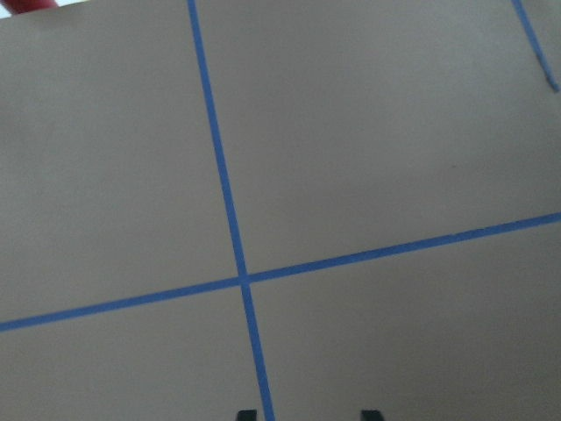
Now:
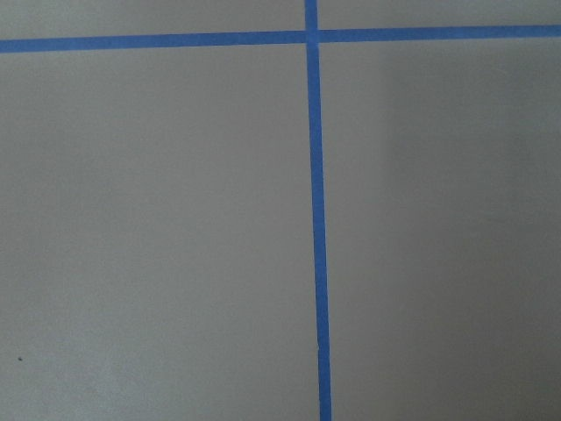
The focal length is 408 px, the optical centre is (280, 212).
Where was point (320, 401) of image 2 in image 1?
out of view
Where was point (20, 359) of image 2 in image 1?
out of view
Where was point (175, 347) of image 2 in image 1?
out of view
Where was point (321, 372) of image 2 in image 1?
out of view
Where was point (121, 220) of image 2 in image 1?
out of view
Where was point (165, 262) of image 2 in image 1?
out of view
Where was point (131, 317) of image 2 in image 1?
out of view
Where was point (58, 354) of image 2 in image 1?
out of view
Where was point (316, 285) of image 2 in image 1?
out of view
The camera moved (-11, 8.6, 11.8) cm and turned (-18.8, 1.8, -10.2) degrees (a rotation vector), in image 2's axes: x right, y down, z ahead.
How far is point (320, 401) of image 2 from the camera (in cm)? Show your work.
Same point in image 1: out of view, so can't triangulate
Estimated depth ≈ 34.4 cm
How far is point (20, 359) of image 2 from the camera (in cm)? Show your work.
Same point in image 1: out of view, so can't triangulate
Estimated depth ≈ 33.4 cm
